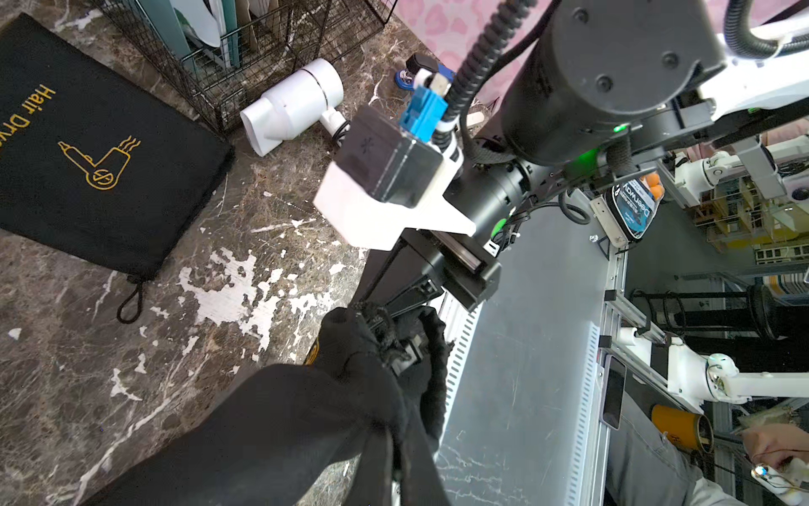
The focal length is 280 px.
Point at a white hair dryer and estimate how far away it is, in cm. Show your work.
Pixel: (302, 103)
Endpoints: (250, 142), (342, 85)
Apparent span = √((342 - 250)² + (142 - 85)²) = 108 px
Physical span ≈ 16.4 cm
Distance = focal length · physical span / apparent span = 280 · 16.4 / 108 = 42.5 cm
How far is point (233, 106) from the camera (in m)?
0.422
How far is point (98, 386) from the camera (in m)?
0.308
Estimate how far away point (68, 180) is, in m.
0.322
